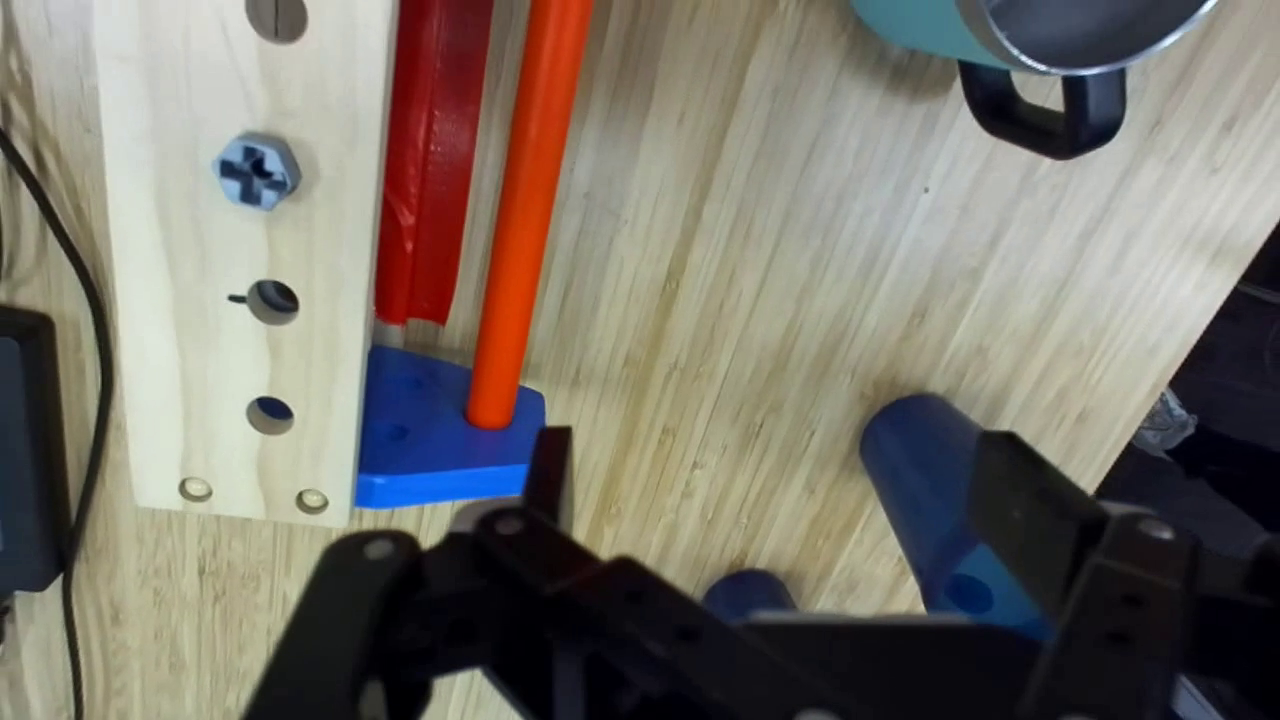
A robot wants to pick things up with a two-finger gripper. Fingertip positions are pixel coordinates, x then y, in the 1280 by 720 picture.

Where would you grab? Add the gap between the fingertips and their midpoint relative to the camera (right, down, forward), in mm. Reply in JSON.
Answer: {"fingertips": [[201, 102], [317, 226]], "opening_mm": 41, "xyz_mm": [-103, -54, 200]}

